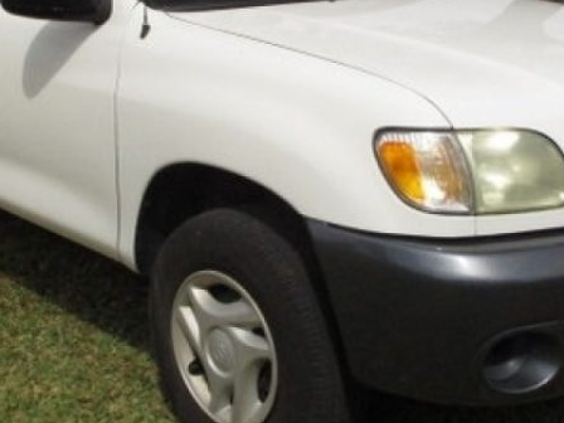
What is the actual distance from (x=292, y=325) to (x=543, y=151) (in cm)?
78

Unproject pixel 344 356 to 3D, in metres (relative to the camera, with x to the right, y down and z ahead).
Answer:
(0.16, 0.38, 2.79)

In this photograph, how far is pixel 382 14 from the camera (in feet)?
11.0

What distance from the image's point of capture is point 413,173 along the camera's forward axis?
2.55m

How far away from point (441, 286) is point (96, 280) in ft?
7.99

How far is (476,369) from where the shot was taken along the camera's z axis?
8.47 feet

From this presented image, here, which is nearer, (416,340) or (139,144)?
(416,340)

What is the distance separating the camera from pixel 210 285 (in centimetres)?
305

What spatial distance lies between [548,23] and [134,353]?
190 centimetres

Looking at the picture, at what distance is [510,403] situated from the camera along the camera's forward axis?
8.72ft

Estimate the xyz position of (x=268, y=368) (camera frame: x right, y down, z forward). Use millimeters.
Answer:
(-38, 441, 2997)

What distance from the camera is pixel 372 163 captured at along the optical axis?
2.57 meters

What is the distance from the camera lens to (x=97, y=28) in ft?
11.0

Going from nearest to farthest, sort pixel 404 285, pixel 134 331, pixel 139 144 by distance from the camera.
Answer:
1. pixel 404 285
2. pixel 139 144
3. pixel 134 331

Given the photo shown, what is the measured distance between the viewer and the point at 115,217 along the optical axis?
338 centimetres

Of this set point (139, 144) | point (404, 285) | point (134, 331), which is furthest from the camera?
point (134, 331)

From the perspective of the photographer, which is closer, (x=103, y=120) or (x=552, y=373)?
(x=552, y=373)

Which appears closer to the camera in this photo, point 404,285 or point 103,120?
point 404,285

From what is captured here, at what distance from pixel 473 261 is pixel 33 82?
181cm

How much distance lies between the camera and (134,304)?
173 inches

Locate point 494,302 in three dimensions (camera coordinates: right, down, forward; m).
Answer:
(0.50, 0.21, 2.49)

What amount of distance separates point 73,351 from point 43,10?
1.36 meters

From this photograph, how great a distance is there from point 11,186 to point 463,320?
6.57 feet
